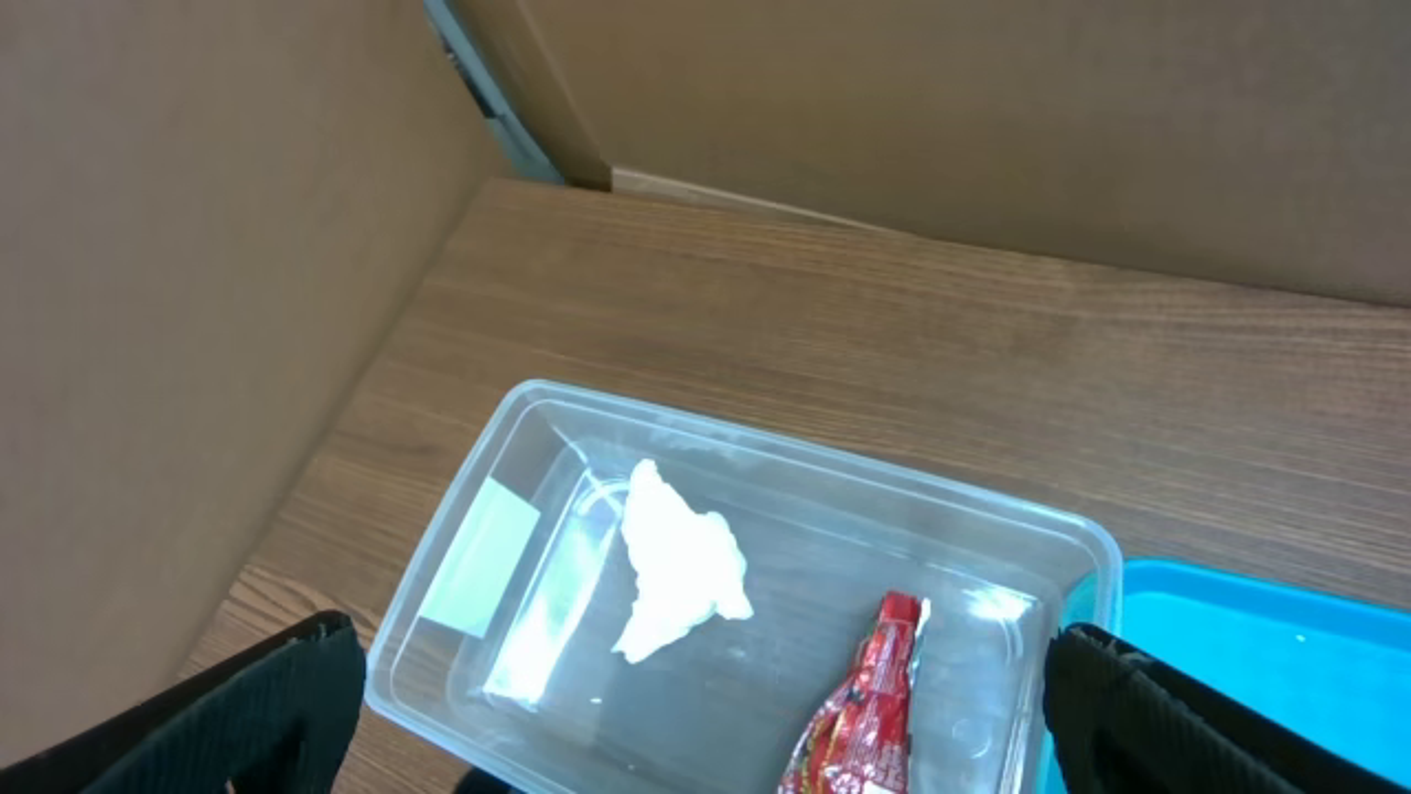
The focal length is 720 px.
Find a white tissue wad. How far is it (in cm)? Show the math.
Pixel: (684, 552)
Edge pixels: (631, 560), (745, 568)
Size in the image = √((745 − 631)² + (568 − 560)²) = 114 px
Real size ≈ 6.4 cm
Depth = focal length × real size ÷ size in the image = 720 × 6.4 ÷ 114 = 40.4 cm
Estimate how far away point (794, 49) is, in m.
0.45
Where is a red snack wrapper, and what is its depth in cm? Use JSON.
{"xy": [849, 757], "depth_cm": 34.4}
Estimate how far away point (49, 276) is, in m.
0.40
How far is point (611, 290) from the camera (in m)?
0.57
